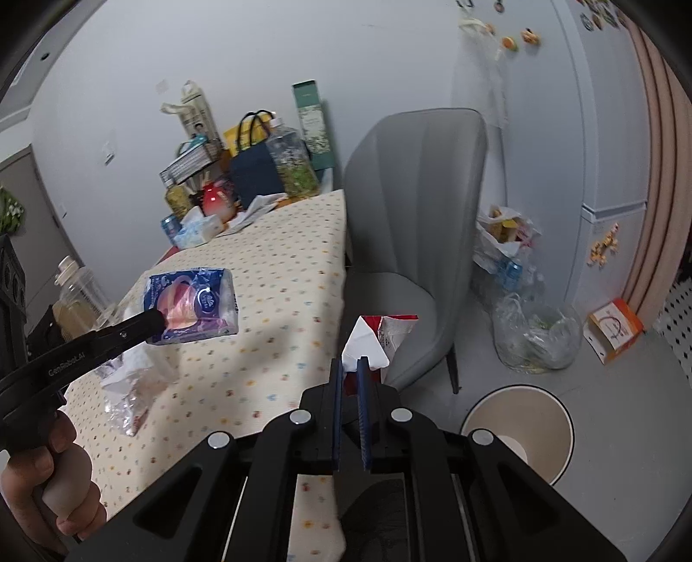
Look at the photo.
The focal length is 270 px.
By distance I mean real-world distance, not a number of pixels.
The segment joining point (349, 284) and point (400, 298) has a length of 17.7 centimeters.
Of point (314, 105) and point (263, 327), the one in front from the camera's view is point (263, 327).
Of point (400, 298) and point (260, 386), the more remote from the camera is point (400, 298).
A straight line from point (218, 203) to point (314, 105) would be 48.1 centimeters long.
The image puts point (437, 308) at a depth of 59.7 centimeters.
As the crow flies, point (260, 386) to point (263, 327) is 8.3 centimeters.
Relative to the camera, point (218, 203) sits at a depth of 70.7 centimeters.
The distance between the lens and point (349, 284) is 80.9 centimeters.
